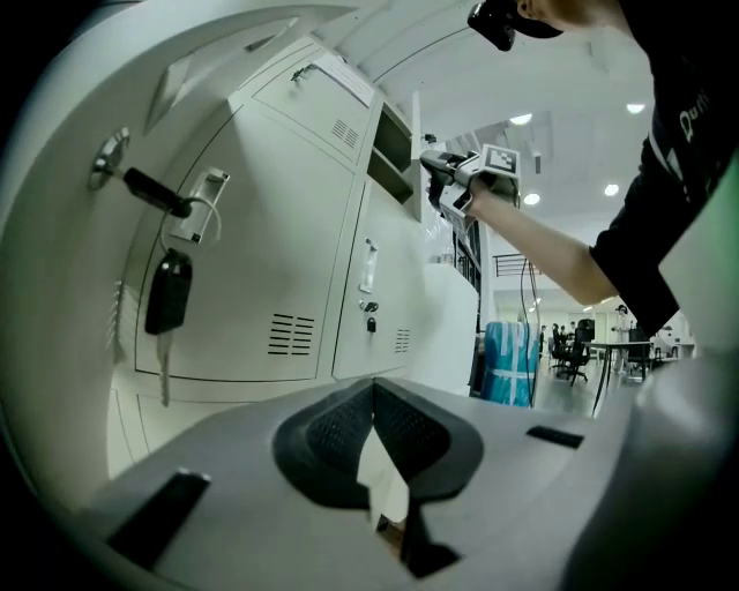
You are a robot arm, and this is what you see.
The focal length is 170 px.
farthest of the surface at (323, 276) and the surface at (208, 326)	The surface at (323, 276)
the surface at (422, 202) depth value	55.9 centimetres
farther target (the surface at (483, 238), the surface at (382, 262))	The surface at (483, 238)
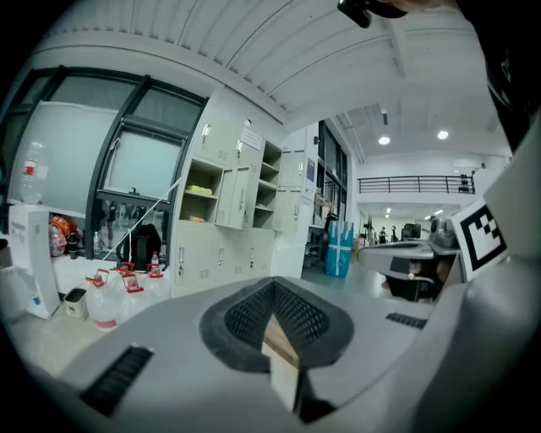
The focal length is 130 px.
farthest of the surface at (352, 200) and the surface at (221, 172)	The surface at (352, 200)
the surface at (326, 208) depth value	362.2 centimetres
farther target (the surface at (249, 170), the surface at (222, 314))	The surface at (249, 170)
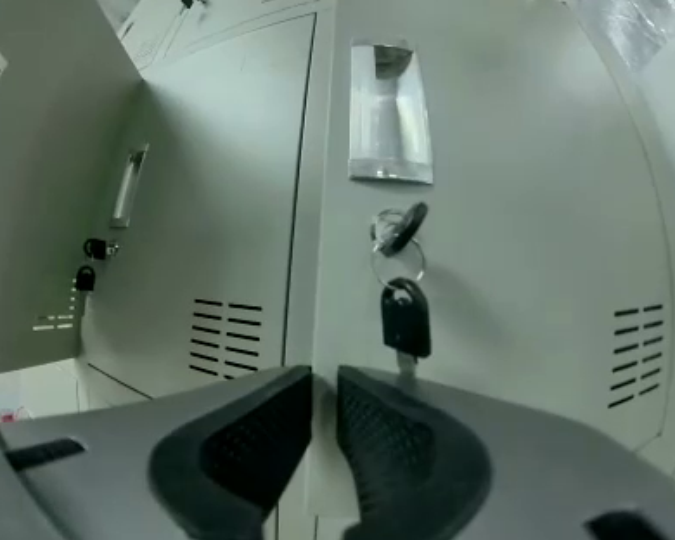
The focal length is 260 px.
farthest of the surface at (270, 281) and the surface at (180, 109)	The surface at (180, 109)
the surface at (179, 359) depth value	20.1 centimetres
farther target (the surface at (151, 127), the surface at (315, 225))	The surface at (151, 127)
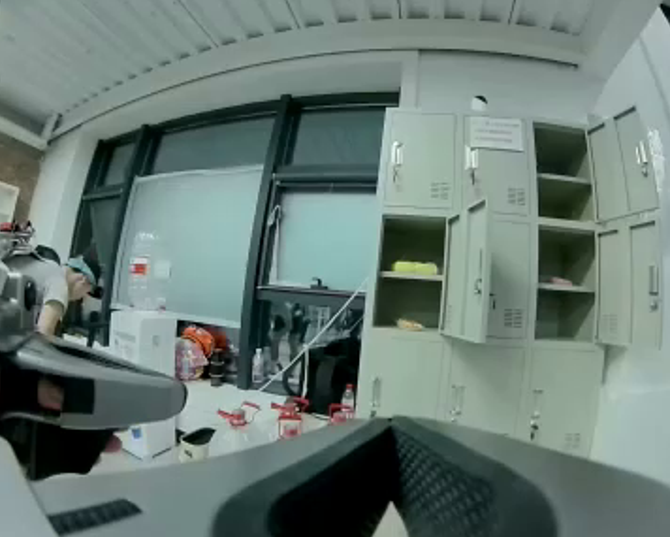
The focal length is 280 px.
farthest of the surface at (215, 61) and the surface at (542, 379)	The surface at (215, 61)
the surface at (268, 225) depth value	198.8 centimetres
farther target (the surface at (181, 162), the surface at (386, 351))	The surface at (181, 162)
